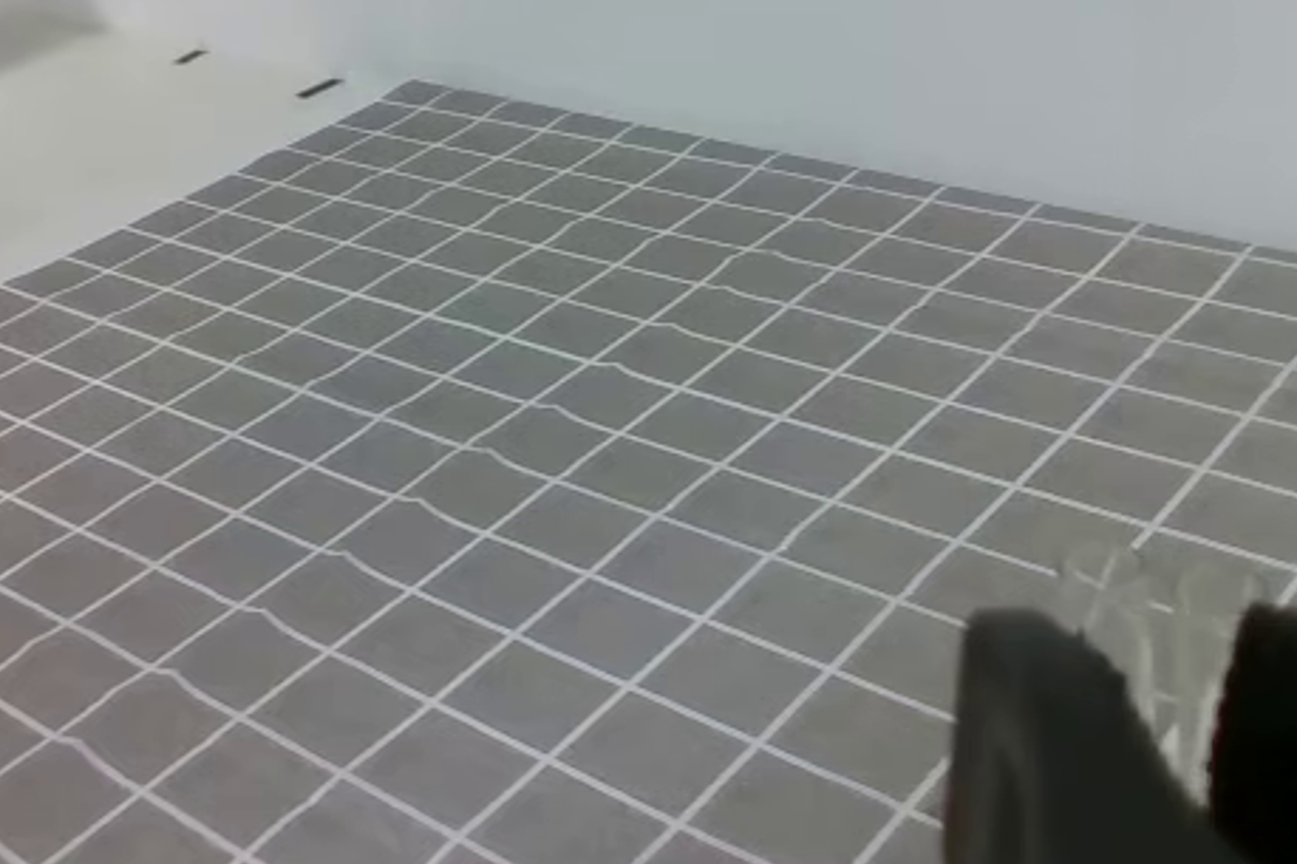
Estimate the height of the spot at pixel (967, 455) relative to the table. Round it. approximately 0.00 m
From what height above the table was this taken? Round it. approximately 0.33 m
